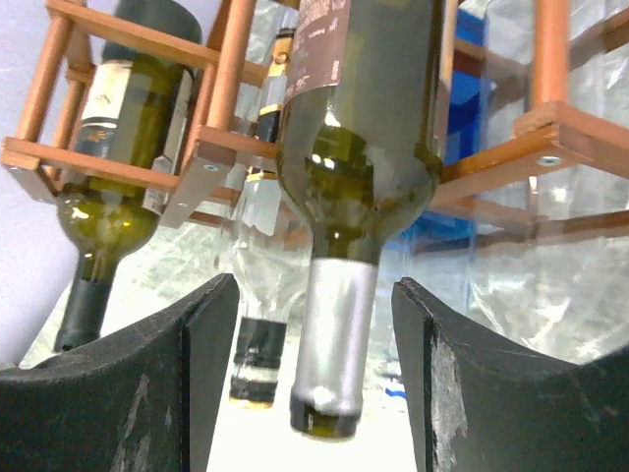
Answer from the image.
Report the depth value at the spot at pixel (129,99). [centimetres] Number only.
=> 33.1
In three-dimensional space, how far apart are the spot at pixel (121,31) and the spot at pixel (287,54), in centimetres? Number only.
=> 12.9
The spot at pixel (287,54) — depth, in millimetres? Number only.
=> 276
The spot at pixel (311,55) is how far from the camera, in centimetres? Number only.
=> 17.2
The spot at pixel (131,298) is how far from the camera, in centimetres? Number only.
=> 51.6
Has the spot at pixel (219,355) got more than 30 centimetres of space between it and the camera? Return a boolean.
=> False
